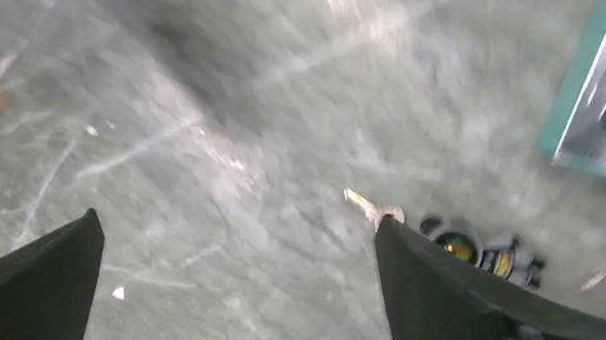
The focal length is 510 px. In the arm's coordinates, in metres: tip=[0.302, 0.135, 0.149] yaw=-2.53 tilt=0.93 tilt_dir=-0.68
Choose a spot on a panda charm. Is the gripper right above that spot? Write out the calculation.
Panda charm: at (500, 256)
Where the gripper would land: (333, 203)
Gap right in the image: about 0.083 m
Gap up in the image: about -0.024 m
Image right, in the arm's axes = (cos(yaw), sin(yaw)) = (cos(-2.53), sin(-2.53)) = (-0.819, -0.574)
Image up, in the arm's axes = (-sin(yaw), cos(yaw)) = (0.574, -0.819)
Move = gap right * image right + gap up * image up = 0.083 * (-0.819, -0.574) + (-0.024) * (0.574, -0.819) = (-0.082, -0.028) m
Target = tip + move = (0.302, 0.135) + (-0.082, -0.028) = (0.220, 0.107) m
Distance to move = sqrt((-0.082)^2 + (-0.028)^2) = 0.087 m
Lined up (within 0.02 m)? 0.087 >= 0.02, so no
